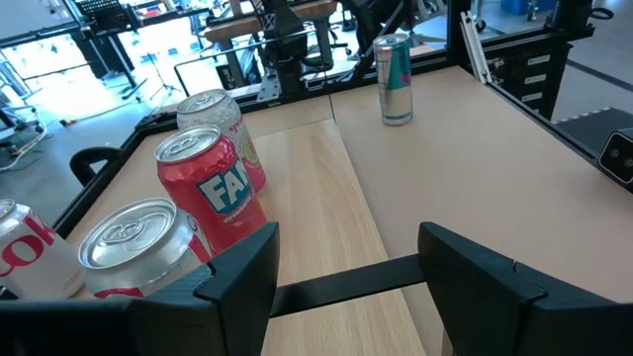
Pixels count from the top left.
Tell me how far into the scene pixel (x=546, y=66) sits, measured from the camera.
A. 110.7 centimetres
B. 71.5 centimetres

B.

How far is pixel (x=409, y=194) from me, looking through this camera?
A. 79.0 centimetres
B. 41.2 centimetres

B.

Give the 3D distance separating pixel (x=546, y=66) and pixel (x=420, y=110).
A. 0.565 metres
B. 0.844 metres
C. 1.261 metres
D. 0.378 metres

D.

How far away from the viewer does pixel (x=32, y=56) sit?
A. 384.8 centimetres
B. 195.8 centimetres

A.

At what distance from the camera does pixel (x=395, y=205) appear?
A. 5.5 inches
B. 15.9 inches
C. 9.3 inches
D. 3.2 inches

B.

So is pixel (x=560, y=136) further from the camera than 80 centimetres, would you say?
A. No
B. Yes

A.

